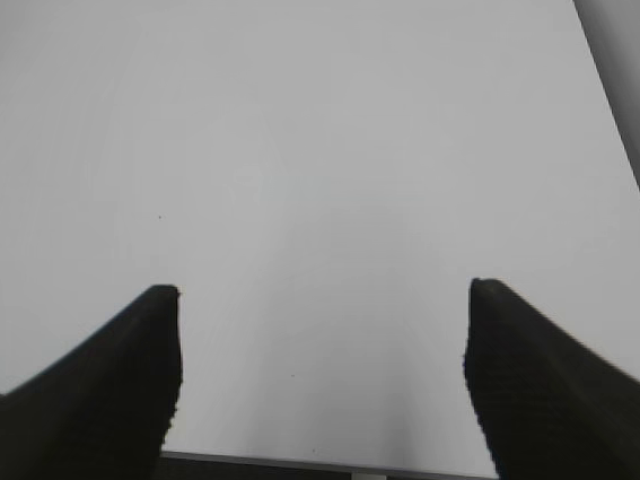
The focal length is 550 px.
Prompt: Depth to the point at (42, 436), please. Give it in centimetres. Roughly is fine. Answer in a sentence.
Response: Along the camera's viewing axis, the point at (42, 436) is 7 centimeters out.

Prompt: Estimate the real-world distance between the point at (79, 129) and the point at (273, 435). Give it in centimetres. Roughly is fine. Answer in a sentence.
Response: The distance from the point at (79, 129) to the point at (273, 435) is 28 centimeters.

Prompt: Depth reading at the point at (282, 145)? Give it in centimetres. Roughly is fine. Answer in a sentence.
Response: The point at (282, 145) appears at a camera distance of 44 centimeters.

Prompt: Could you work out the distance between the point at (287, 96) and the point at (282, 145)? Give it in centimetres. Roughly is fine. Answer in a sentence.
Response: Taking depth into account, the point at (287, 96) and the point at (282, 145) are 6 centimeters apart.

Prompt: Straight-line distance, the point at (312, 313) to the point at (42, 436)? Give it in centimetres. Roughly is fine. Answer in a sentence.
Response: Taking depth into account, the point at (312, 313) and the point at (42, 436) are 29 centimeters apart.

